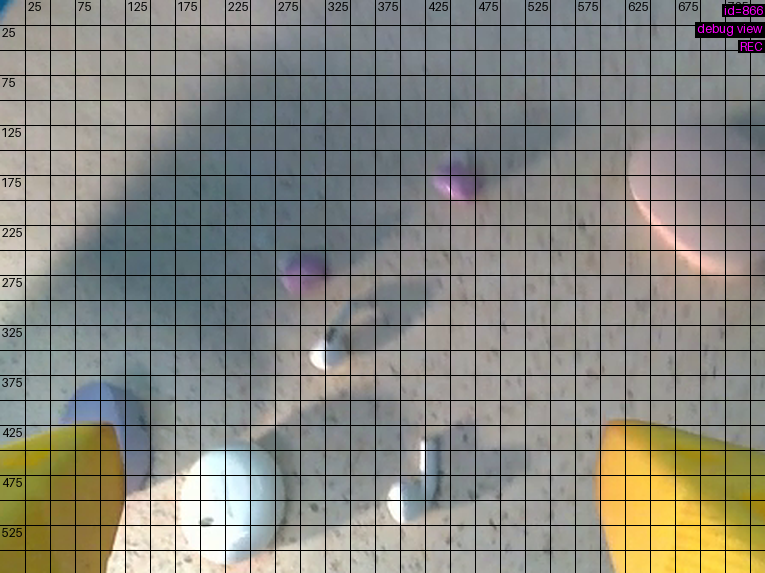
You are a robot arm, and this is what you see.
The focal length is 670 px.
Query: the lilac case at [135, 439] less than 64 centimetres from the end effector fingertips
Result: Yes
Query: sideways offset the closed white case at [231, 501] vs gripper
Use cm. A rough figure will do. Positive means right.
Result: -5
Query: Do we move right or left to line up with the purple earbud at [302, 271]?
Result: left
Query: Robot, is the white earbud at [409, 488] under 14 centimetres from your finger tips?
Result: No
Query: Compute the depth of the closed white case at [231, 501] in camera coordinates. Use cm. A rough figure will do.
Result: 28
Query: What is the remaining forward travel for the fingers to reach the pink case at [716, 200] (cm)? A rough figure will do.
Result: 14
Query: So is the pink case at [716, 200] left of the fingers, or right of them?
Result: right
